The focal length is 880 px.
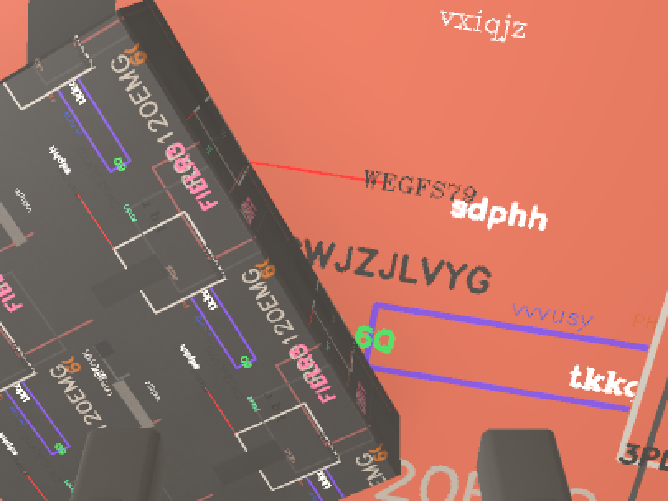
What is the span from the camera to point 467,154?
0.21 metres

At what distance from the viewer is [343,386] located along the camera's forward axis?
20.2 cm

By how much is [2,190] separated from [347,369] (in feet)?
0.29

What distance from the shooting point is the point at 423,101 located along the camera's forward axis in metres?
0.20

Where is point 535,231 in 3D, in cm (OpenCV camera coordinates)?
(4.9, -0.5, 21.5)

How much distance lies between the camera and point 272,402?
205 mm

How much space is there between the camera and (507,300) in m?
0.22

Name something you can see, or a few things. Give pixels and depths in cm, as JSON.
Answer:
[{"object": "box", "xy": [108, 295], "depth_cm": 19.7}]

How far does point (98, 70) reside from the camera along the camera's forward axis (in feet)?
0.59

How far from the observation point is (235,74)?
0.675 ft

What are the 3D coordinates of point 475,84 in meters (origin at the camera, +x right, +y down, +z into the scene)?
(0.033, -0.038, 0.203)

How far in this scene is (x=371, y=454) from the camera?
20.8cm
